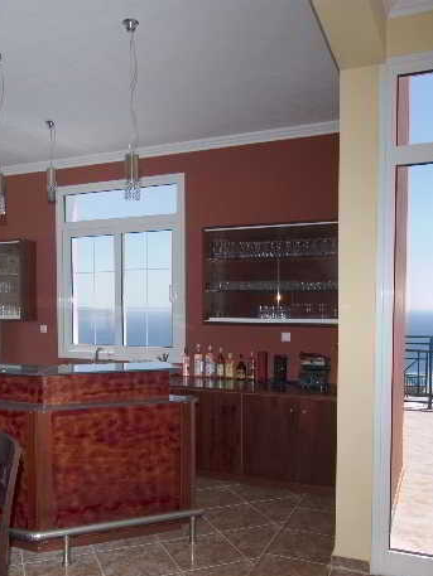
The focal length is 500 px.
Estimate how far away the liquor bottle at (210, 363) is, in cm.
487.7
